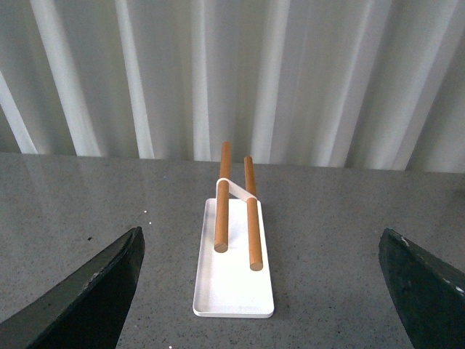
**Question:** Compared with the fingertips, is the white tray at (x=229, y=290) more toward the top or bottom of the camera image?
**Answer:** bottom

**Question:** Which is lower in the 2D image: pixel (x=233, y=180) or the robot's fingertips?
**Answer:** the robot's fingertips

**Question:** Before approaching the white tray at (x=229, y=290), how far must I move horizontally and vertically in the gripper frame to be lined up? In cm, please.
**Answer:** 1.2 left, 26.6 down

